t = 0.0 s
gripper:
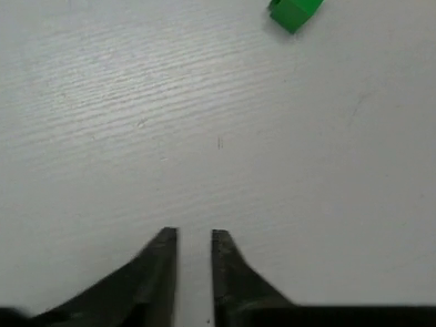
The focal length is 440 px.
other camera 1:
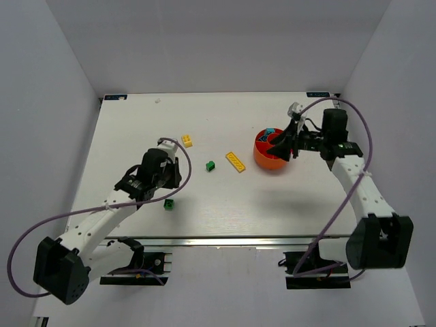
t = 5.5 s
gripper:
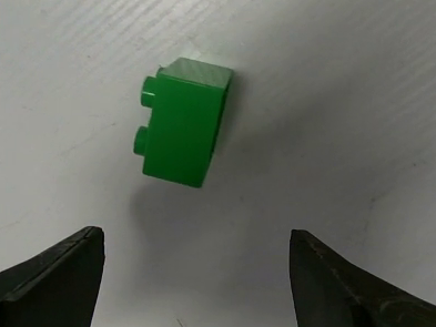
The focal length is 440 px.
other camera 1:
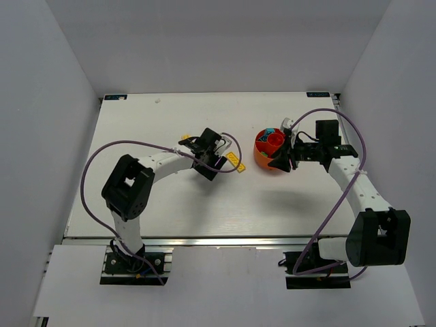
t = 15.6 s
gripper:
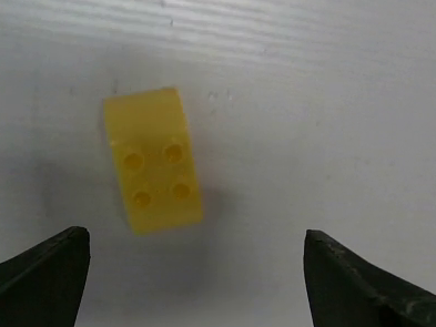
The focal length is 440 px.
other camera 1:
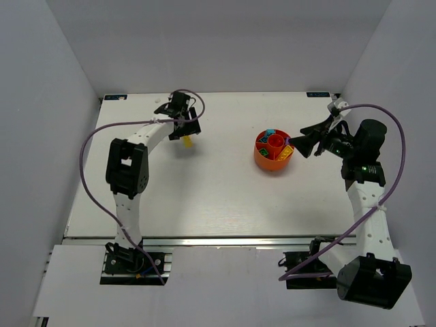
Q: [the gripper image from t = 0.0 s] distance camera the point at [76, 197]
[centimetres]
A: About 25.5 centimeters
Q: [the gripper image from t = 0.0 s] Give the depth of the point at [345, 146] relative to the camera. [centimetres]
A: About 28.7 centimeters
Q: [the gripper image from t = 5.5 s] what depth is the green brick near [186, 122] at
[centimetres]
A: About 12.6 centimeters
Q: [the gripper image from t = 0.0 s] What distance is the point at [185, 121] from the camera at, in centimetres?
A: About 26.8 centimeters
